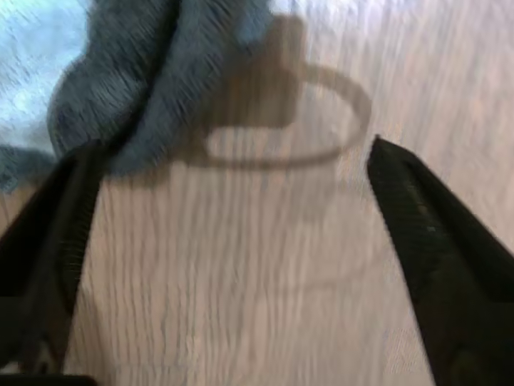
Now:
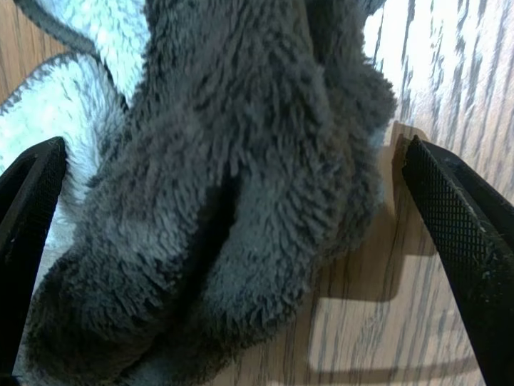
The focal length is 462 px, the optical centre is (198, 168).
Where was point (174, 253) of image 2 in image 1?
[148, 33]
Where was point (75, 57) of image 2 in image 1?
out of view
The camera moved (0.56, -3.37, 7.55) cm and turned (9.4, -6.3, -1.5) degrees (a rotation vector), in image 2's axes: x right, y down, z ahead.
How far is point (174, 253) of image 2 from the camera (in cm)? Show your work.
Same point in image 1: (148, 33)
Lens distortion: small
With the camera's turn undone = (148, 33) rotated by (-9.4, 6.3, 1.5) degrees = (202, 112)
Parallax in y = 112 − 253 = -141 px
Pixels from centre = 112 − 168 = -56 px
Depth = (focal length × move down − pixels from centre × move ahead) ÷ parallax = (462 × (-3.37) − (-56) × 7.55) ÷ (-141) = (-1556.94 − (-422.8)) ÷ (-141) = -1134.14 ÷ (-141) = 8.0 cm
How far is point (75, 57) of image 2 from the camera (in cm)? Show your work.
Same point in image 1: out of view, so can't triangulate
Estimated depth ≈ 13.5 cm
